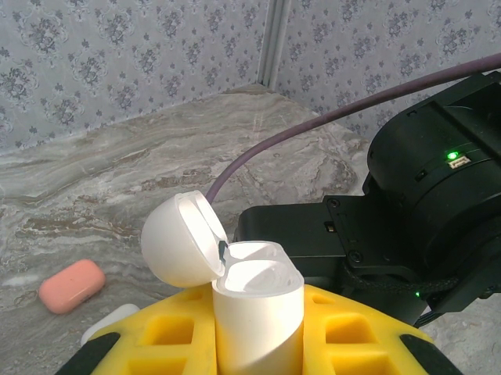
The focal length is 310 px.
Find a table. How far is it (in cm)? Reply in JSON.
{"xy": [117, 180], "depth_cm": 48.4}
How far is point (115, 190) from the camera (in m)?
0.467
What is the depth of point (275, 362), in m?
0.066
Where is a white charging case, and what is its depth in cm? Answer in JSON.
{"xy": [254, 301], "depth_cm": 6.3}
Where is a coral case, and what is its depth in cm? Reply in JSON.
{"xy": [72, 284], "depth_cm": 32.4}
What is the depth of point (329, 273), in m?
0.153
